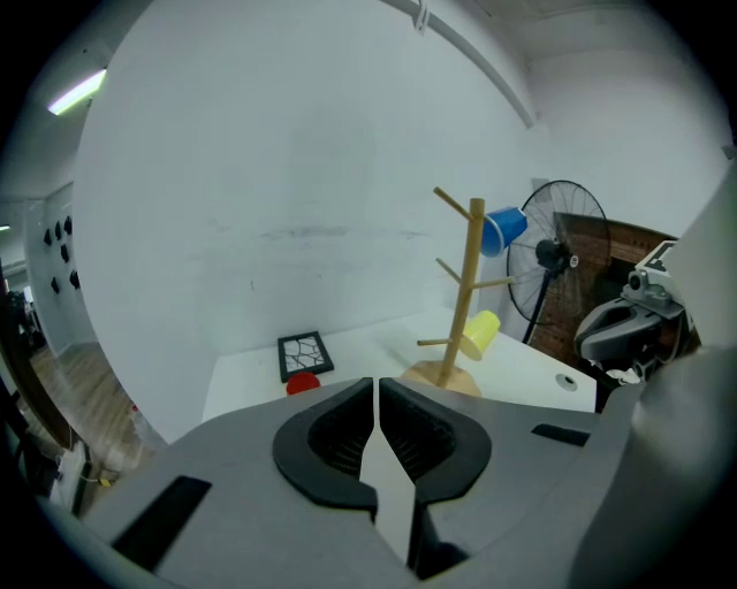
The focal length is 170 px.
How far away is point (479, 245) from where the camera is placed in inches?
8.53

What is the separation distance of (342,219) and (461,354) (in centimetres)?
47.1

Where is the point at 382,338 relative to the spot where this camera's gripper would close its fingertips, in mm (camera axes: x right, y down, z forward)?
(20, 72, 374)

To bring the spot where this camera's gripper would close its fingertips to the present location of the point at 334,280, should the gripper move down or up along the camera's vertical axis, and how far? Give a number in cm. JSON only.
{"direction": "up", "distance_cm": 9.3}

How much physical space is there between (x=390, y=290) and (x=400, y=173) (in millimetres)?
367

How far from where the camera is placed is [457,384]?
1.015 ft

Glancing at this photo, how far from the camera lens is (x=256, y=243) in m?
0.341

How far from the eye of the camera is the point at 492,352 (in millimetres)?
417

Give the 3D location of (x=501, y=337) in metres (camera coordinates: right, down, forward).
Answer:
(0.418, 0.140, 0.483)

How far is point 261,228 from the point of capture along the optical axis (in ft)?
1.110

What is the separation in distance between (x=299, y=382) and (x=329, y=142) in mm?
518

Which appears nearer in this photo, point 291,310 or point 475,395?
point 475,395

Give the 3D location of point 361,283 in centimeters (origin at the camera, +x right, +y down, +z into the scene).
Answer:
(-3.5, -3.2, 50.2)

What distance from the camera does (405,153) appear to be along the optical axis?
440 mm

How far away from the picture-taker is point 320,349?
40.9 centimetres

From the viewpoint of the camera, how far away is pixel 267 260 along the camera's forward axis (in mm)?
365

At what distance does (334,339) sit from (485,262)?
836 mm

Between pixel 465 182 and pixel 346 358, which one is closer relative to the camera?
pixel 346 358

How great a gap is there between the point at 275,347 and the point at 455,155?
0.897 metres

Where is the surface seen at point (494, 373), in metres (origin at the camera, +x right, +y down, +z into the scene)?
(0.288, 0.188, 0.344)

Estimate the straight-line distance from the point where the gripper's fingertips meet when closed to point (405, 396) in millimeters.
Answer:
32

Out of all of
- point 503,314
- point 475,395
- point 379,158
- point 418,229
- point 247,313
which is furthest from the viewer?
point 503,314

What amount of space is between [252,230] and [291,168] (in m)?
0.168

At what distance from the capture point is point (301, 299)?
432 millimetres

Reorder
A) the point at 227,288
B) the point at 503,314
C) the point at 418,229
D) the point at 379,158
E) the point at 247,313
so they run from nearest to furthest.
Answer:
the point at 227,288
the point at 247,313
the point at 379,158
the point at 418,229
the point at 503,314

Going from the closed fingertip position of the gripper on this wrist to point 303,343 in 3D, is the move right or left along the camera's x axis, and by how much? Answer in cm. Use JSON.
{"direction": "left", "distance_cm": 18.9}

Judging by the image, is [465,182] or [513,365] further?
[465,182]
